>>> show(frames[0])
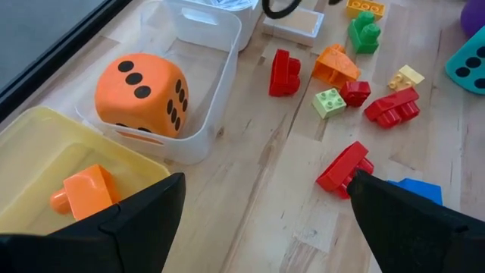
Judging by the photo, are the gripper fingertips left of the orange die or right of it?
right
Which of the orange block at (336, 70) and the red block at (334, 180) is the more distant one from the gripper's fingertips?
the orange block
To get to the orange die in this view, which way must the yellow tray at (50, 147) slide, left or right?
right
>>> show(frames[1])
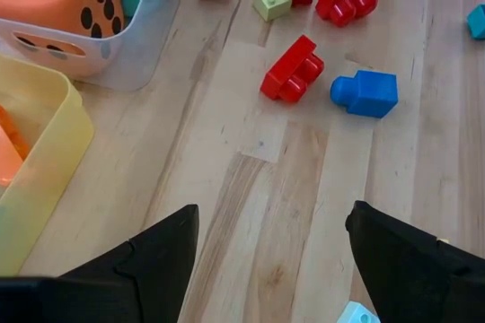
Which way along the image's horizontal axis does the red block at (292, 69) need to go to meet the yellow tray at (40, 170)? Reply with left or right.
left
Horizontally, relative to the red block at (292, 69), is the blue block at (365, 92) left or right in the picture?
right
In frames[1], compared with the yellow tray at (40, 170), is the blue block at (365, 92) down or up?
up
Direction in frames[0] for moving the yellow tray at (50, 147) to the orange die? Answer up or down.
up
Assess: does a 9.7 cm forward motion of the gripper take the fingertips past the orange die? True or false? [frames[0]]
false
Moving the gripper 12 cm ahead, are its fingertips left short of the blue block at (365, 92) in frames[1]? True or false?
true
